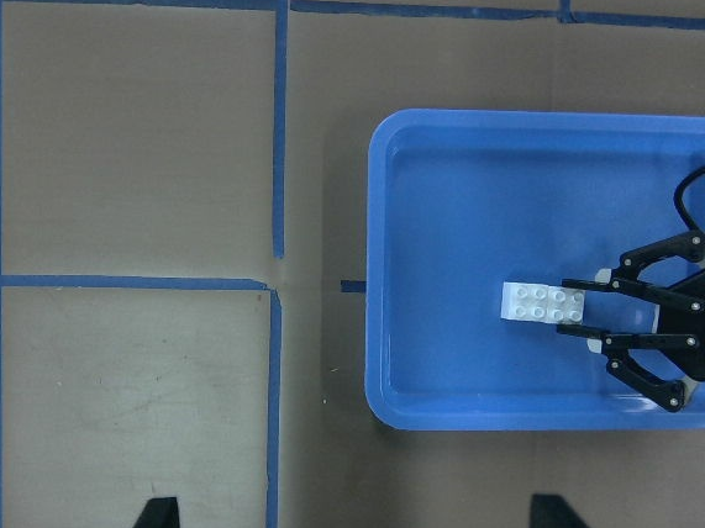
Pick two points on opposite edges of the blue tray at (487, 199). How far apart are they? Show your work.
True size ≈ 25.7 cm
Opposite edges: (535, 112), (535, 428)
Size in the image = 428 - 112 = 316 px
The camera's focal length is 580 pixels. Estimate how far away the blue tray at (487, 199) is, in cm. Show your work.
Depth = focal length * true size / size in the image = 580 * 25.7 / 316 = 47.2 cm
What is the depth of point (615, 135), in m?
0.483
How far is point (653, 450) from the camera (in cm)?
52.1
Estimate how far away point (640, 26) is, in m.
0.479
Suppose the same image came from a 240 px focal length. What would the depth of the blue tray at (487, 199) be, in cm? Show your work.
Depth = focal length * true size / size in the image = 240 * 25.7 / 316 = 19.5 cm
